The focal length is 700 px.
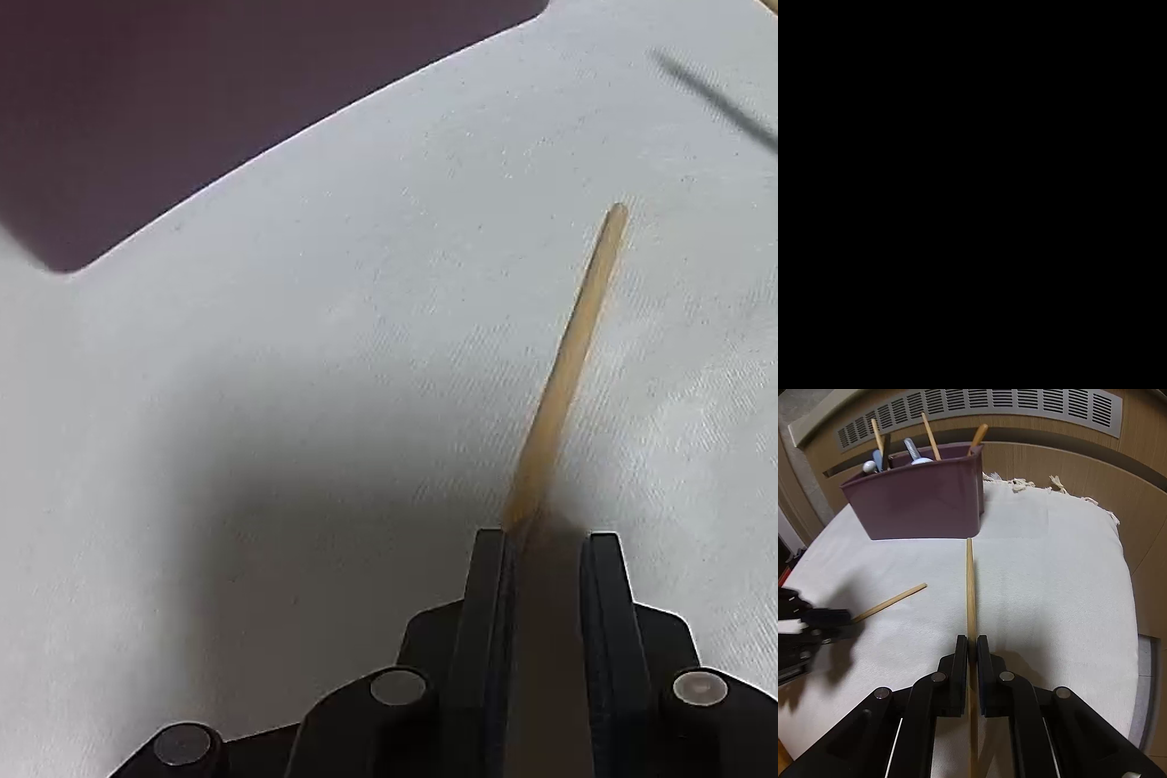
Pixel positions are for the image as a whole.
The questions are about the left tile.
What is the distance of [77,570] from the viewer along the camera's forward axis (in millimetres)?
152

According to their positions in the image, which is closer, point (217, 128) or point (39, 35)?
point (39, 35)

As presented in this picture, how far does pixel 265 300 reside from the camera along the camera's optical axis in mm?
169

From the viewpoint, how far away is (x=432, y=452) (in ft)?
0.476

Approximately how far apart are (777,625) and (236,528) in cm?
11.3

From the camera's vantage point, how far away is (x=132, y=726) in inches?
5.34

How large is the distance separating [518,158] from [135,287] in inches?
4.19

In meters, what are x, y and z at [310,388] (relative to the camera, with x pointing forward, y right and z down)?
(0.157, -0.018, 0.000)

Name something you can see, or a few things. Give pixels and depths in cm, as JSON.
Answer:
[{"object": "white cloth", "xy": [82, 451], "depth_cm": 16.4}]

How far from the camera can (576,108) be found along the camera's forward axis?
0.174m

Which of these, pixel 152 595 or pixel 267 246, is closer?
pixel 152 595

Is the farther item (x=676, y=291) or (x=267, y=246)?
(x=267, y=246)

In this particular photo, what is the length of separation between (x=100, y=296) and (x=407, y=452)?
9.8 cm

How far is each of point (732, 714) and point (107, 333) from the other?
0.166 m

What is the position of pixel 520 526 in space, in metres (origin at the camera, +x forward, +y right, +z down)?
(0.135, 0.025, 0.027)

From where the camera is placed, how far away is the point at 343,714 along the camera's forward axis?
2.89 inches

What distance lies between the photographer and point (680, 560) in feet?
0.413

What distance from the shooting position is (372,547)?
0.140 meters
